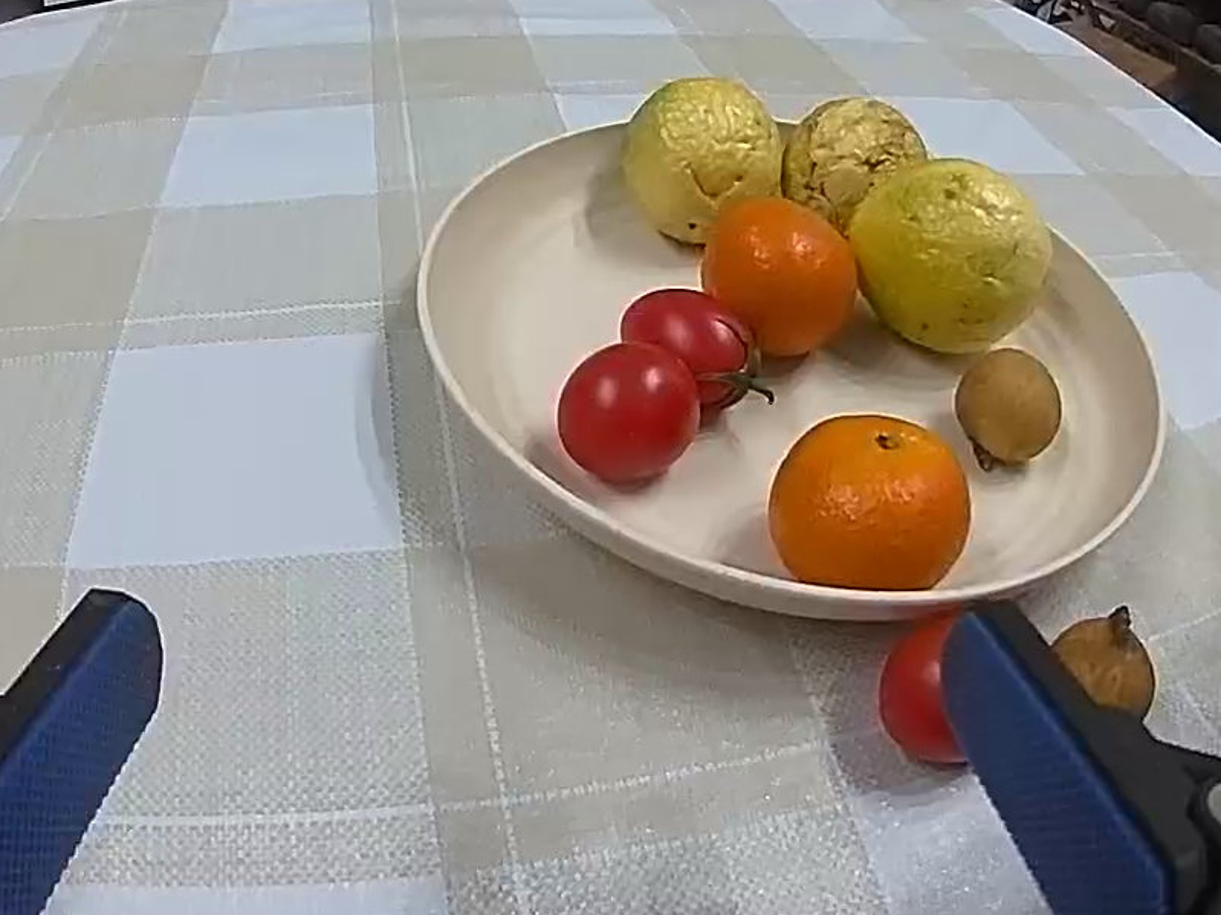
(1) If a flashlight at the tomato at (628, 413) were aimed straight at the orange at (865, 497), which way across the photo would its beam point, left or right?
Solution: right
(2) Suppose the tomato at (628, 413) leans over sideways onto the orange at (865, 497). Which side of the tomato at (628, 413) should be propped, left or right, camera's view?
Solution: right
